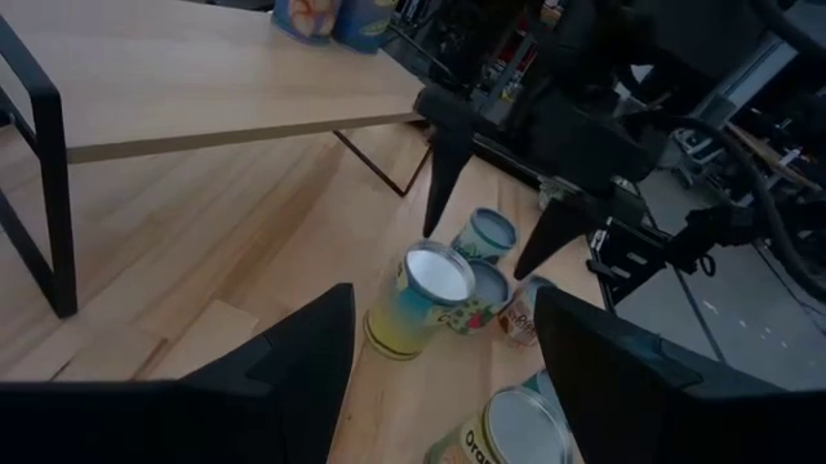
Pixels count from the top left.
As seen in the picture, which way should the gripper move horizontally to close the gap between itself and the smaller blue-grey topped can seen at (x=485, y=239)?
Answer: Right.
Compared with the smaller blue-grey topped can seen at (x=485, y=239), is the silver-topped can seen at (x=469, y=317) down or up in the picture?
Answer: Down.
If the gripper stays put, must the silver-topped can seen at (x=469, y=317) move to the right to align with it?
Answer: Nope.
